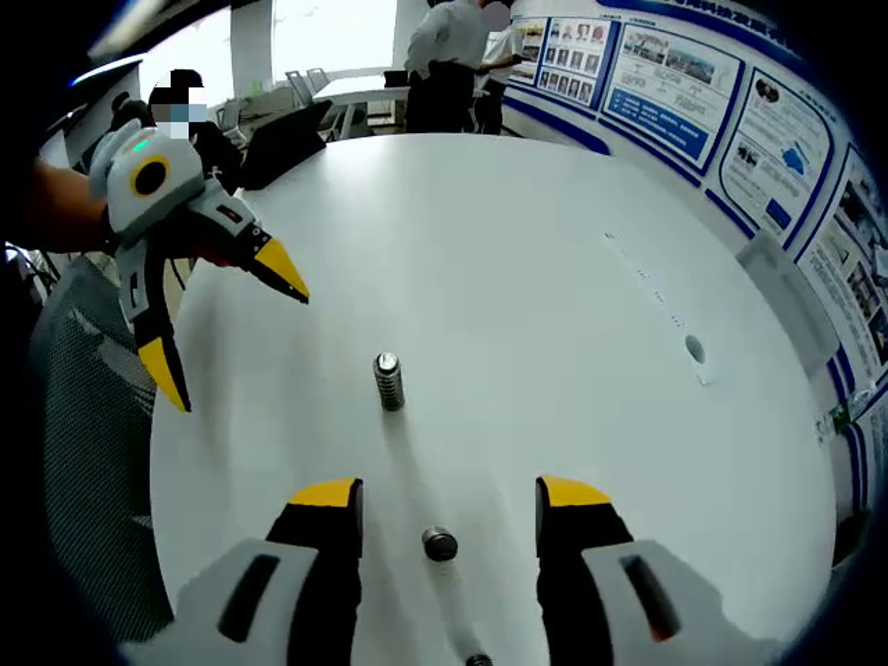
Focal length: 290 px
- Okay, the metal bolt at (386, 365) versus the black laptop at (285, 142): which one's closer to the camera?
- The metal bolt is nearer the lens.
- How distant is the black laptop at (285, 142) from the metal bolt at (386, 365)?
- It comes to 54.0 centimeters.
